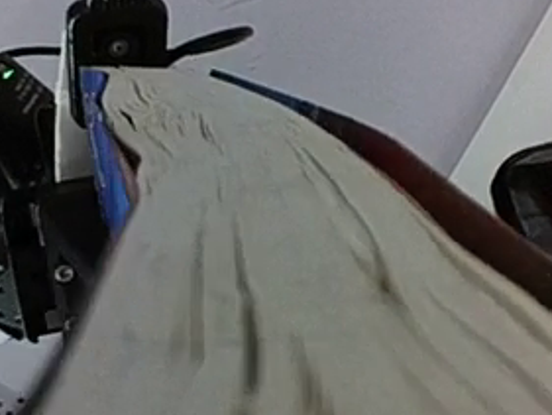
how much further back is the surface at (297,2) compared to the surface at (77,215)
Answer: 43.4 cm
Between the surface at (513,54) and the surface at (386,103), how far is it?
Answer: 16.6 cm
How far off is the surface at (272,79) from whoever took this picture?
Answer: 69.3 cm
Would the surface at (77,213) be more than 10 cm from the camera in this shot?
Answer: yes
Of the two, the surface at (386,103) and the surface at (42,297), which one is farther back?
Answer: the surface at (386,103)
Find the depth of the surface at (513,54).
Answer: 73.3 cm
